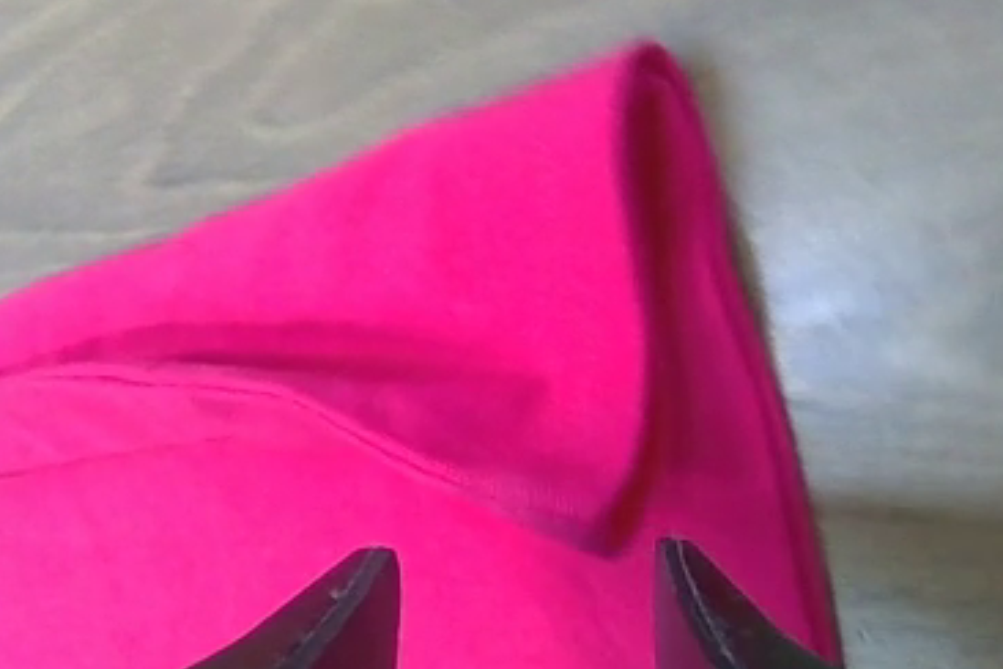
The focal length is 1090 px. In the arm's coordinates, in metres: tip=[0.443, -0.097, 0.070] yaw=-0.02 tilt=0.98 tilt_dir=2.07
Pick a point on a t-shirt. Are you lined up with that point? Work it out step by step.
T-shirt: at (231, 503)
Where the gripper would land, going straight down: (611, 544)
Offset right in the image ≈ -0.111 m
Offset up in the image ≈ -0.003 m
Image right, in the arm's axes = (cos(yaw), sin(yaw)) = (cos(-0.02), sin(-0.02)) = (1.000, -0.020)
Image up, in the arm's axes = (-sin(yaw), cos(yaw)) = (0.020, 1.000)
Move = offset right × image right + offset up × image up = -0.111 × (1.000, -0.020) + (-0.003) × (0.020, 1.000) = (-0.111, -0.001) m
Goal = tip + move = (0.443, -0.097) + (-0.111, -0.001) = (0.332, -0.098) m
Distance to move = √((-0.111)² + (-0.001)²) = 0.111 m
Lined up (within 0.02 m)? 0.111 ≥ 0.02, so no
